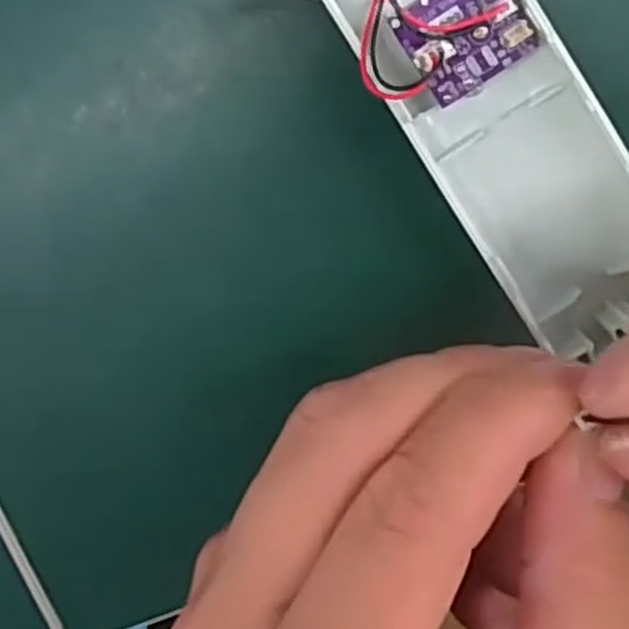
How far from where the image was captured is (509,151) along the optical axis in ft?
0.65

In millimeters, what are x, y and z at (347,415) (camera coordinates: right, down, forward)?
(6, 17, 146)

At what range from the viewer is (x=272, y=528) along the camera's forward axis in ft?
0.48

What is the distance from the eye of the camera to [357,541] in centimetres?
13.9

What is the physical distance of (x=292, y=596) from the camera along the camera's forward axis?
14.3cm

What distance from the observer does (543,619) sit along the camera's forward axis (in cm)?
15.1

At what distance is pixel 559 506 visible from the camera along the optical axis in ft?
0.49

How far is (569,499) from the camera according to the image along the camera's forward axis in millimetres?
148

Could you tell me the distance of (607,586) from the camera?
0.15m

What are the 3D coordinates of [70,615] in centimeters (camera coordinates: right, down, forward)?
(-7.7, 9.2, 26.3)

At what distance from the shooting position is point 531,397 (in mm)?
144

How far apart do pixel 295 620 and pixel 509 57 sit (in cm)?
12.9

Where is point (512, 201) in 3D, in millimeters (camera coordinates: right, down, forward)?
(50, -29, 201)
